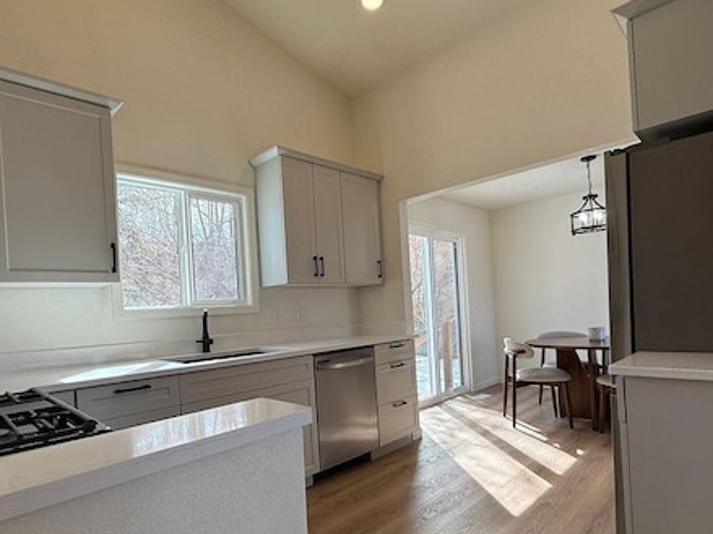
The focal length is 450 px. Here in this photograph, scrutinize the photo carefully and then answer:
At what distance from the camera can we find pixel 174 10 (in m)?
3.20

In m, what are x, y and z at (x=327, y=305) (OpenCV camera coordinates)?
(-0.28, 0.37, 3.96)

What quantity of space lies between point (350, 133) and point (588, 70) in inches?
79.4

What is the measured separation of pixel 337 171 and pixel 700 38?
2.38m

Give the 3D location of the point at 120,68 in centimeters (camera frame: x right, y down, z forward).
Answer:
(-150, -124, 282)

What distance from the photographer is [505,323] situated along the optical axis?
673cm

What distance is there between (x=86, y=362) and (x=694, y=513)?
9.05 ft

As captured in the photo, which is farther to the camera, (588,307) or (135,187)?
(588,307)

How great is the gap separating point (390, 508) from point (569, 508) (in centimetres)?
95

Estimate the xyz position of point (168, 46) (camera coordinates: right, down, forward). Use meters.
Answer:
(-1.31, -1.49, 3.12)

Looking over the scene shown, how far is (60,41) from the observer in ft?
8.45

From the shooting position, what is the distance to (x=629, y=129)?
299 cm

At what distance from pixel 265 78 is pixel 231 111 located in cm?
51

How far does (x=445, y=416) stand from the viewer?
454 cm

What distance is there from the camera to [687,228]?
1832 mm

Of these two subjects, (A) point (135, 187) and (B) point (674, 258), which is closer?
(B) point (674, 258)

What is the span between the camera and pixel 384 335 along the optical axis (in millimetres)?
4000

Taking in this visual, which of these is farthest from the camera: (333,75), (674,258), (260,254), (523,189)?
(523,189)

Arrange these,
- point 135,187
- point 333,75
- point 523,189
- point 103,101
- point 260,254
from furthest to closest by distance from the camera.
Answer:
point 523,189 → point 333,75 → point 260,254 → point 135,187 → point 103,101

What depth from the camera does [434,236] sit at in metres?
5.67

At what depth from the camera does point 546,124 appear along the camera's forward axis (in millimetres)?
3320

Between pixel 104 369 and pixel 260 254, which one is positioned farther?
pixel 260 254

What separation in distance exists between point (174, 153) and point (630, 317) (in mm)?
2764
